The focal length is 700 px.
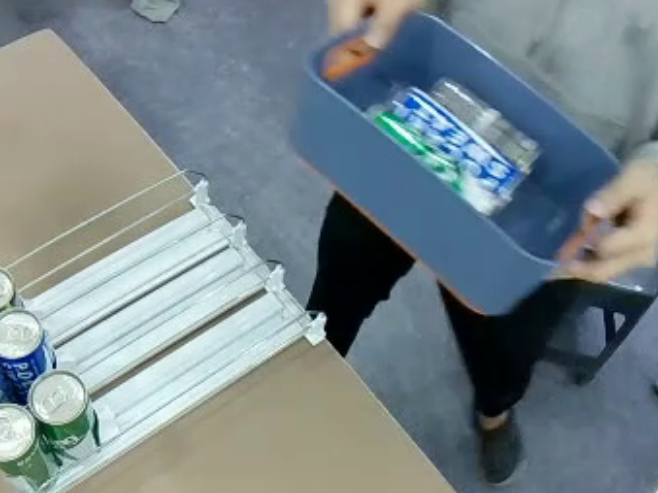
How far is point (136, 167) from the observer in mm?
878

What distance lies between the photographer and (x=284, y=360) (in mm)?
764

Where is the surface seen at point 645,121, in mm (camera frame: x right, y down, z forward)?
(327, -137, 669)

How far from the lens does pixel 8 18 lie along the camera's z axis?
2.257m

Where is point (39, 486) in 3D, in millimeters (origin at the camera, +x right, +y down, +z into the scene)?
(-282, 230, 612)

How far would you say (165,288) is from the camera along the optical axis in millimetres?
781

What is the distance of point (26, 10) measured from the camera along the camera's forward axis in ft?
7.523

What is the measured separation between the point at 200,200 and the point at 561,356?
4.273 feet

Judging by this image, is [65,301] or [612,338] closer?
[65,301]

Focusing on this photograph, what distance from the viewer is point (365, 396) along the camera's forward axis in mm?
758

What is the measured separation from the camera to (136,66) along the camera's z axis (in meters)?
2.185

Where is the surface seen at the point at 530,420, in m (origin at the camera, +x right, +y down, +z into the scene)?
(0.549, 0.452, 1.785)

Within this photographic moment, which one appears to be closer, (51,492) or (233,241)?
(51,492)

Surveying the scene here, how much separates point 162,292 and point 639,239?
1.671ft

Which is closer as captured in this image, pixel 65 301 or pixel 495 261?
pixel 495 261

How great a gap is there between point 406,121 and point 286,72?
168.6 centimetres

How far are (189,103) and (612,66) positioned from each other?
165.4 centimetres

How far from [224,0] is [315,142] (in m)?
1.940

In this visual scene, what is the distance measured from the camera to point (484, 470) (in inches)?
66.05

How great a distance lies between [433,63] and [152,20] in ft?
5.872

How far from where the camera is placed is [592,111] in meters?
0.710

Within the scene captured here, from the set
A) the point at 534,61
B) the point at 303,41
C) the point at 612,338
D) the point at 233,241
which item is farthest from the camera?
the point at 303,41

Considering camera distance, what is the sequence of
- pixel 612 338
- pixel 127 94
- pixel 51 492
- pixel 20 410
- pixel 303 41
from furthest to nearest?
pixel 303 41
pixel 127 94
pixel 612 338
pixel 51 492
pixel 20 410
